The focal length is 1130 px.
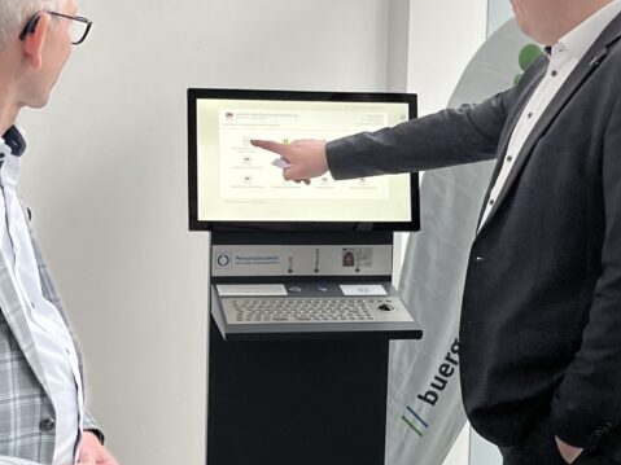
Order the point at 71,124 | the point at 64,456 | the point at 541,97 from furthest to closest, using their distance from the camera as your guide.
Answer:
the point at 71,124
the point at 541,97
the point at 64,456

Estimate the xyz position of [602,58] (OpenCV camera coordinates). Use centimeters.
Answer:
(51, -30, 196)

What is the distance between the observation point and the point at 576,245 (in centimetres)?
193

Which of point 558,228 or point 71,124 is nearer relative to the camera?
point 558,228

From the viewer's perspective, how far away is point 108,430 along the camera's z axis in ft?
8.92

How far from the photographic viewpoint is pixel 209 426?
2393 millimetres

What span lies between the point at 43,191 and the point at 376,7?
121 centimetres

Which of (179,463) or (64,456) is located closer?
(64,456)

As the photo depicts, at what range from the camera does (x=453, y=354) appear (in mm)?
3043

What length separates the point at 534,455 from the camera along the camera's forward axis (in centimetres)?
197

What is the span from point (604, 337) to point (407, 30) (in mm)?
1625

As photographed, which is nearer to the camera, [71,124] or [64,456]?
[64,456]

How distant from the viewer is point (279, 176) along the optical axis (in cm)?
243

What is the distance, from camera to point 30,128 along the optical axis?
2451 millimetres

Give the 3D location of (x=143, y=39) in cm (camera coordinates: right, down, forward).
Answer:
(-39, -45, 266)

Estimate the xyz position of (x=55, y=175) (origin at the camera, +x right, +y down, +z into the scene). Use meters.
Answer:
(-0.57, -0.13, 2.52)

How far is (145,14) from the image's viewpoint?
266 cm

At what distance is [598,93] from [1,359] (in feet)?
3.49

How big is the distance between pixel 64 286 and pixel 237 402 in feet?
1.69

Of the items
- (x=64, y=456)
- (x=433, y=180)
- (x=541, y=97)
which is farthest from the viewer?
(x=433, y=180)

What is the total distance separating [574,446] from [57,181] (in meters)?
1.28

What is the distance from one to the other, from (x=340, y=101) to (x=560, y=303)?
74cm

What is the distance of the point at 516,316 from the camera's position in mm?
1981
